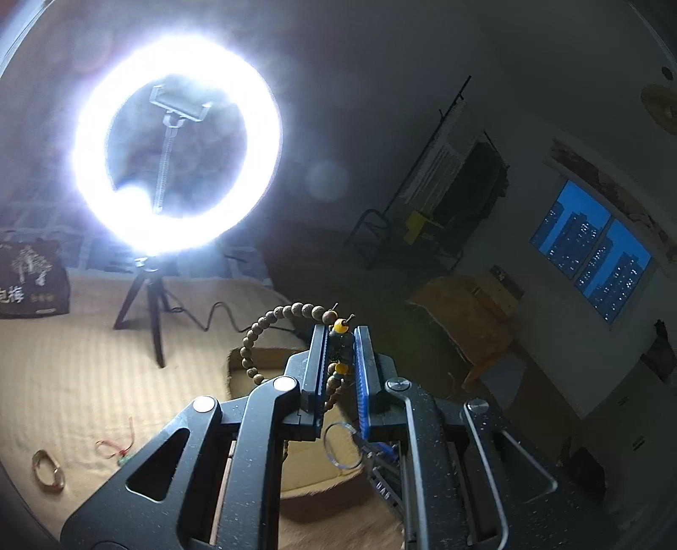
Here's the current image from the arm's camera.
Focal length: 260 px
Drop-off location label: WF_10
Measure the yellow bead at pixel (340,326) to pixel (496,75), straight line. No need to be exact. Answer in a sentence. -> The yellow bead at pixel (340,326) and pixel (496,75) are 2.9 meters apart.
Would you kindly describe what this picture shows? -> A dark two-jawed gripper holds a beaded bracelet above an open cardboard box, with a bright ring light on a tripod and a dim room with a window behind it.
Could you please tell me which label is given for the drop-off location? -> WF_10
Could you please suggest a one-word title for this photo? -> Bracelet
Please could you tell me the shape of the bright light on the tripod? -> A round ring
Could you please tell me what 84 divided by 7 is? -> 84 divided by 7 is 12.
